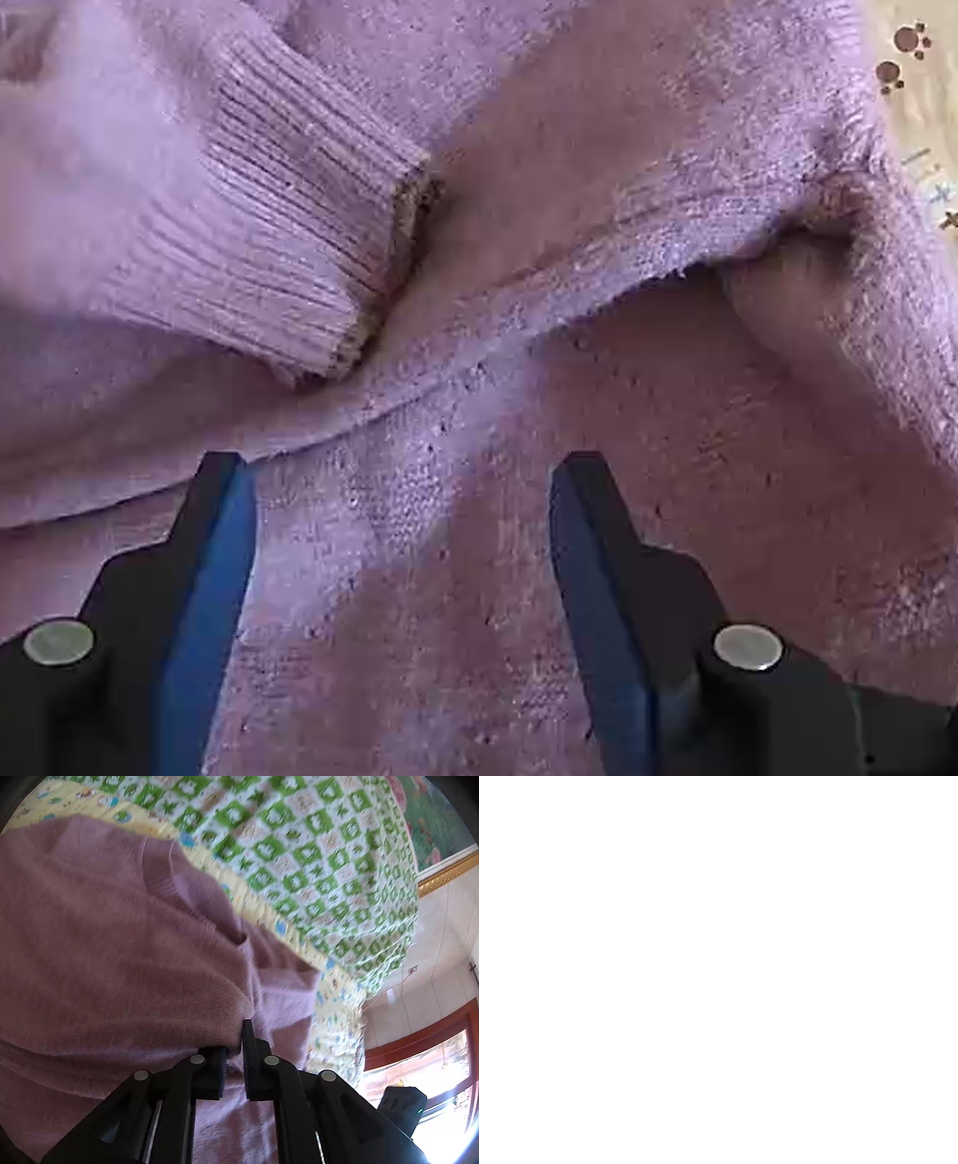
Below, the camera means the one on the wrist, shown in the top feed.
Q: distance between the spot at 115,647 and the purple sweater at 437,598? A rough figure will do. I'd say 4 in.
Say the depth of the spot at 474,716. A rough figure will do. The spot at 474,716 sits about 7 in away.
Estimate the camera's range to the purple sweater at 437,598. A rough figure will do. The camera is 7 in from the purple sweater at 437,598.
Estimate the distance from the camera to the spot at 957,507. A rough figure will do. Looks like 5 in.
Could you check which is nearer to the camera, the spot at 280,465 or the spot at 115,647? The spot at 115,647 is in front.
Estimate depth: the spot at 709,684. A rough figure will do. I'd say 3 in.
Which one is deeper in the image, the spot at 899,662 or the spot at 341,468? Probably the spot at 341,468.
